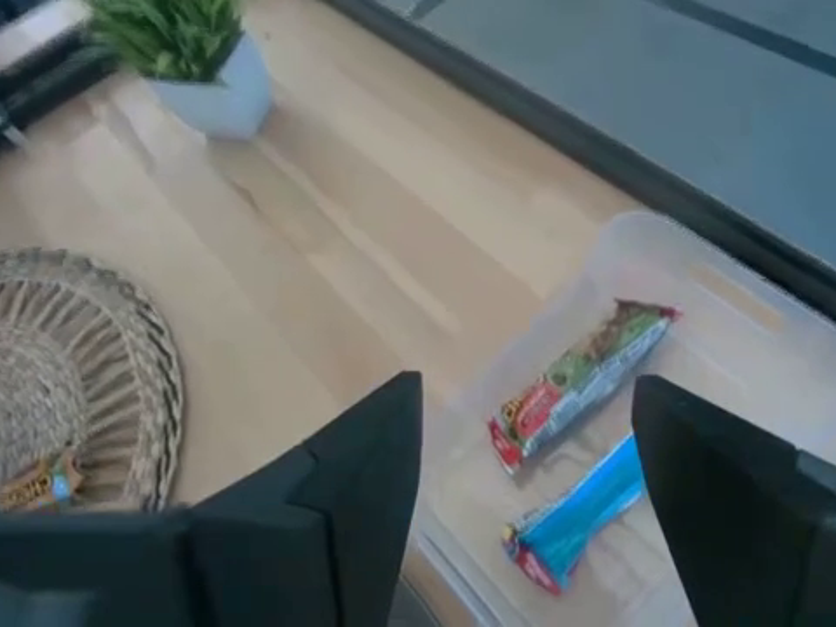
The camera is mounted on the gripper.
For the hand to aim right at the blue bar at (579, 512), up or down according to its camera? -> Down.
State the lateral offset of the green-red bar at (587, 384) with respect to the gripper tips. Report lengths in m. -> Right 0.053 m.
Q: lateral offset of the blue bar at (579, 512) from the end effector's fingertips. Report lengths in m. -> Right 0.046 m.
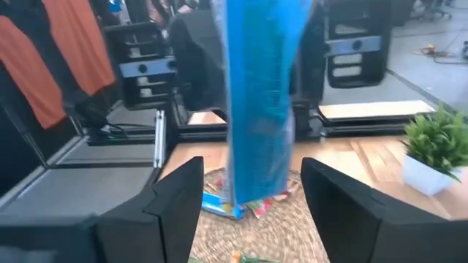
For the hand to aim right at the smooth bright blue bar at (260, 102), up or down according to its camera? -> Up.
